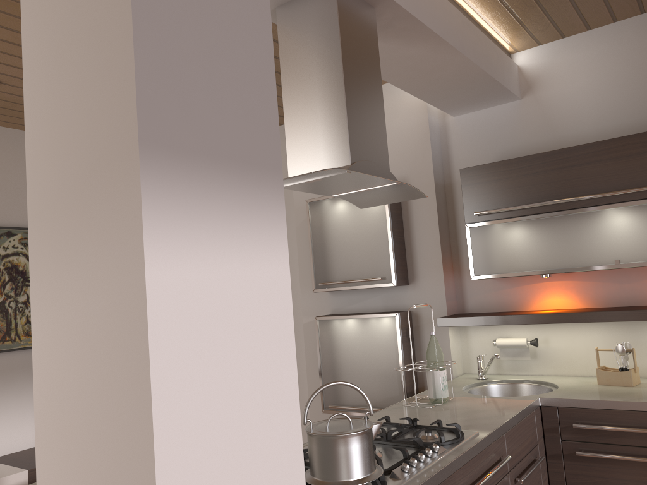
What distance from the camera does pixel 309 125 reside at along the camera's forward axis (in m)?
1.82

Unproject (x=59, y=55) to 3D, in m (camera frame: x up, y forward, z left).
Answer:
(0.39, 1.17, 0.55)

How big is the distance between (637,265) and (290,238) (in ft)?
7.48

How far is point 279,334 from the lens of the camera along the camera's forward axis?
1250 millimetres

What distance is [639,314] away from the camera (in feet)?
8.22

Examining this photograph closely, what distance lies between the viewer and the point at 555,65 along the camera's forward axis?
9.94ft

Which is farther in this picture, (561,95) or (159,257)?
(561,95)

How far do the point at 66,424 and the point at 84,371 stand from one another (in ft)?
0.42

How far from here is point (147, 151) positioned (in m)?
1.02

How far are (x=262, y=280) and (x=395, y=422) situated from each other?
128 cm

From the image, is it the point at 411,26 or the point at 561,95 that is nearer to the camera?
the point at 411,26

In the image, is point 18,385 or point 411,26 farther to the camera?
point 18,385

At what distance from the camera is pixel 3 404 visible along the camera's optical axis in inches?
138

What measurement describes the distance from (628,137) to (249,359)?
218 centimetres

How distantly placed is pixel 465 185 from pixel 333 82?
143cm

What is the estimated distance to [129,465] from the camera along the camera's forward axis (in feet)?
3.26

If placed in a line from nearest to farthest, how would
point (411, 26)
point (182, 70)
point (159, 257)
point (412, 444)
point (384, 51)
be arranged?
point (159, 257) < point (182, 70) < point (412, 444) < point (411, 26) < point (384, 51)

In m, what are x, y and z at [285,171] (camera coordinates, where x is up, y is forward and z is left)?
(0.52, 4.12, 0.28)

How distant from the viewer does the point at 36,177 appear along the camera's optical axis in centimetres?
121

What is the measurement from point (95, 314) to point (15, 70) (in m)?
2.36

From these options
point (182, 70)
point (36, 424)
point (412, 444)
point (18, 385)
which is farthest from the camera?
point (18, 385)

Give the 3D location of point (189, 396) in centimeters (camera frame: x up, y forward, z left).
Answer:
(-28, 103, 25)

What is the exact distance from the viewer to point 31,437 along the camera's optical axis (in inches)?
142
